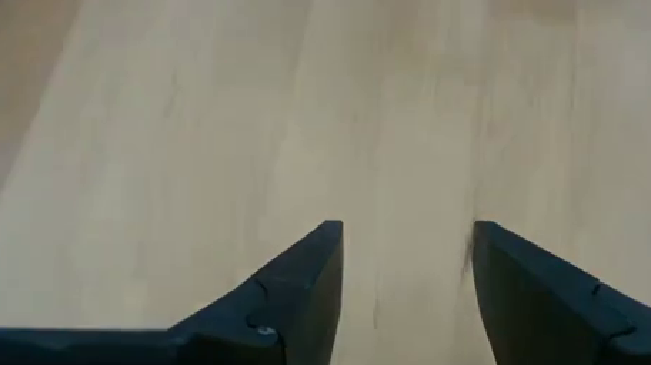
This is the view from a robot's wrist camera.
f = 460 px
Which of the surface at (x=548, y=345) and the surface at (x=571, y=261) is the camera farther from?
the surface at (x=571, y=261)
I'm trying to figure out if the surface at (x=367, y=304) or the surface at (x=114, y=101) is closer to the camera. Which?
the surface at (x=367, y=304)
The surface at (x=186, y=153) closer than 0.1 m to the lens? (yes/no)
no
